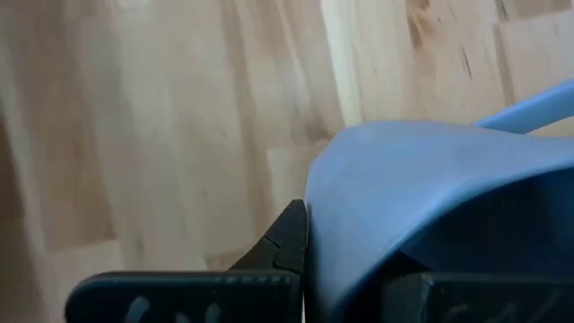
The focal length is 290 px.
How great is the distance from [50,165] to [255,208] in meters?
0.11

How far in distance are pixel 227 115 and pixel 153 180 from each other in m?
0.05

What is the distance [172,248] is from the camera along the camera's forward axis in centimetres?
15.6

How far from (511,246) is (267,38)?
141 mm

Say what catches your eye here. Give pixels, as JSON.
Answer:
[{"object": "blue-grey mug", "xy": [430, 206]}]

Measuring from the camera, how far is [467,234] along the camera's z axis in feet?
0.34

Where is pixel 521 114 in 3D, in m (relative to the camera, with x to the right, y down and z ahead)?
(0.090, -0.019, 0.112)

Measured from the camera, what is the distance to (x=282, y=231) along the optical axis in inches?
3.10

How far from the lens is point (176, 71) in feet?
0.50

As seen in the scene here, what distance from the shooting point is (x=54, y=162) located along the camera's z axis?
0.15m

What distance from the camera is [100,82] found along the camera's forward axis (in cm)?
15.2

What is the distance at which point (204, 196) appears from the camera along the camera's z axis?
15.5 cm

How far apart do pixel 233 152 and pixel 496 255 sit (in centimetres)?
12.2

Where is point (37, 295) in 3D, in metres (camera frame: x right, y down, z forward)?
(-0.136, 0.071, 0.155)

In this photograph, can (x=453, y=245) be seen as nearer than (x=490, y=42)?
Yes

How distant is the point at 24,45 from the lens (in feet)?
0.49

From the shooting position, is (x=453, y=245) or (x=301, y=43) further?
(x=301, y=43)
